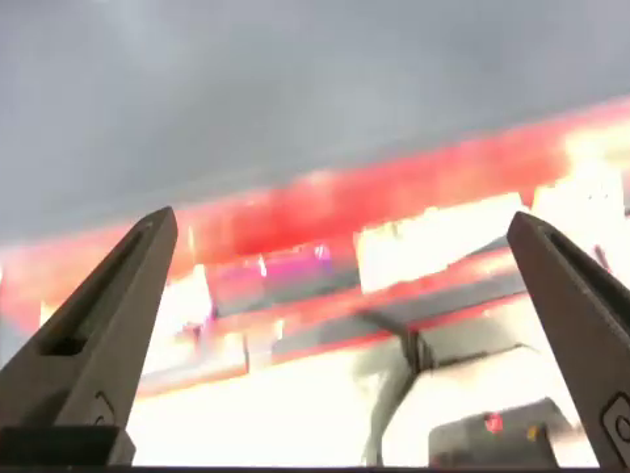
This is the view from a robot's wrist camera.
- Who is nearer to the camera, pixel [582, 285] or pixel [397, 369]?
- Pixel [582, 285]
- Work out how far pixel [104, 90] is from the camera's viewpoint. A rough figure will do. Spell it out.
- Two hundred nine millimetres
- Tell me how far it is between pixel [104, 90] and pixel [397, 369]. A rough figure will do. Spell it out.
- Nine hundred seventy-one millimetres
